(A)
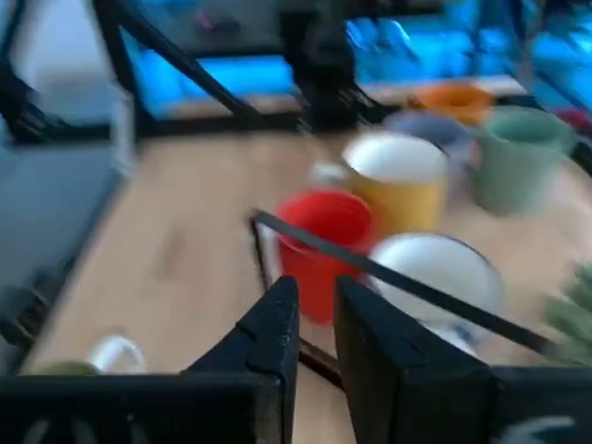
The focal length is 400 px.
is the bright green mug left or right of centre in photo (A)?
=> right
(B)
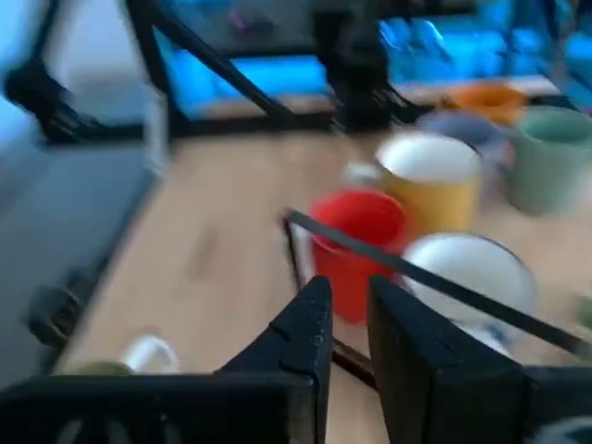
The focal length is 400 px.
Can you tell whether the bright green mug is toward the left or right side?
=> right
